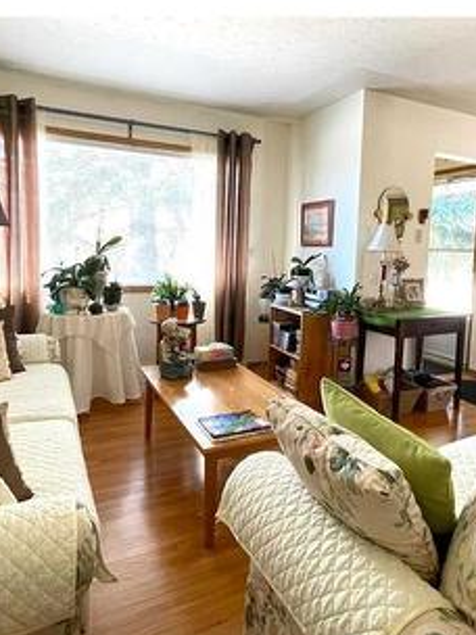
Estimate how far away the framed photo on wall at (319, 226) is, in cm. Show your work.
Edge pixels: (316, 200), (316, 248)
Real size ≈ 39.4 cm
Apparent size = 248 - 200 = 48 px
Focal length ≈ 470 px
Distance = focal length * real size / apparent size = 470 * 39.4 / 48 = 385.8 cm
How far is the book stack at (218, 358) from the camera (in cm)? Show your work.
Edge pixels: (194, 358), (235, 353)
Real size ≈ 23.3 cm
Apparent size = sqrt((235 - 194)^2 + (358 - 353)^2) = 41 px
Distance = focal length * real size / apparent size = 470 * 23.3 / 41 = 267.1 cm
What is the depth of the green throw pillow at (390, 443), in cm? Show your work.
Edge pixels: (321, 379), (455, 527)
Real size ≈ 37.0 cm
Apparent size = sqrt((455 - 321)^2 + (527 - 379)^2) = 200 px
Distance = focal length * real size / apparent size = 470 * 37.0 / 200 = 87.0 cm
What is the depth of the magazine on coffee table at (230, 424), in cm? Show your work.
Edge pixels: (202, 429), (265, 418)
Real size ≈ 24.7 cm
Apparent size = sqrt((265 - 202)^2 + (429 - 418)^2) = 64 px
Distance = focal length * real size / apparent size = 470 * 24.7 / 64 = 181.4 cm
